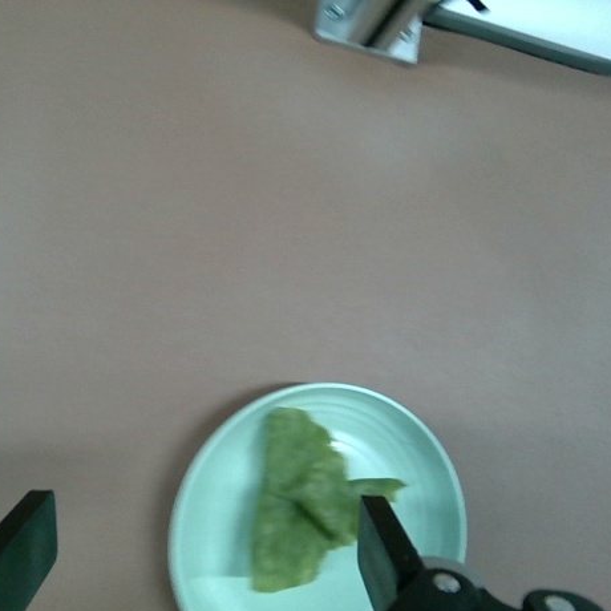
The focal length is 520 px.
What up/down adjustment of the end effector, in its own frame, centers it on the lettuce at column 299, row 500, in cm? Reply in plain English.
The gripper's vertical error to the lettuce at column 299, row 500, expressed in its own frame, is 6.4 cm down.
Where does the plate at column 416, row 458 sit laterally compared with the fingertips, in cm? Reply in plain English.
Lining my fingers up with the plate at column 416, row 458 takes a sideways move of 13.0 cm right.
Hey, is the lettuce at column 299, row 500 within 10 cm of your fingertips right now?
No
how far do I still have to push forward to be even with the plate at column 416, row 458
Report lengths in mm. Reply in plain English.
To be level with the plate at column 416, row 458, the gripper must still advance 183 mm.
